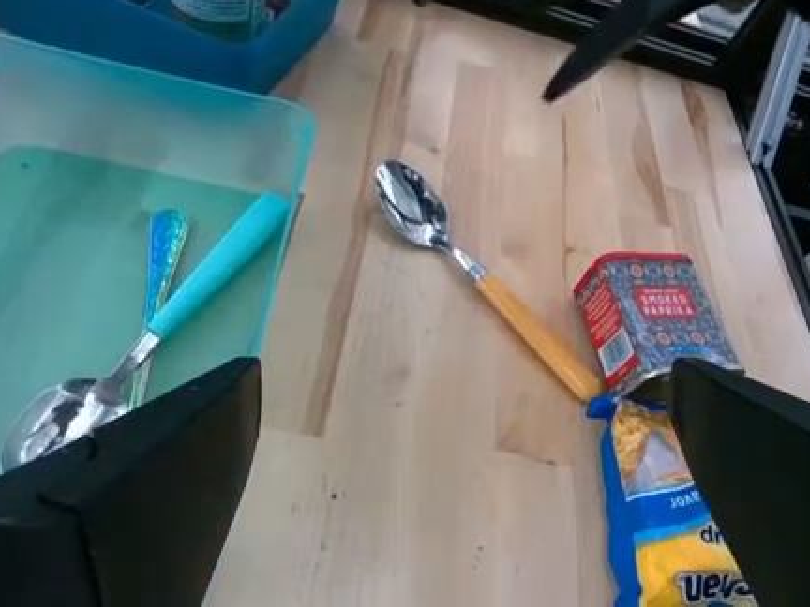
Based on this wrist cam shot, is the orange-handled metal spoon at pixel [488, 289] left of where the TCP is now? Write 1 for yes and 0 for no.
0

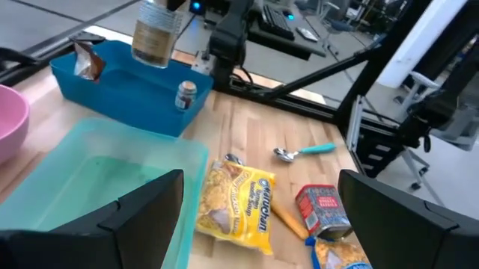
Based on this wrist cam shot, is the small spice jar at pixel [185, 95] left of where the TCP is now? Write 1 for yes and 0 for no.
1

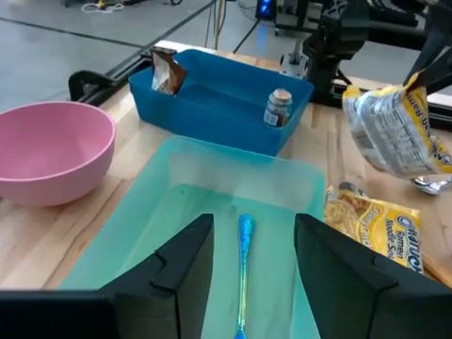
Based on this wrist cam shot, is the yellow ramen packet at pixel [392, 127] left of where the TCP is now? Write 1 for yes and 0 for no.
0

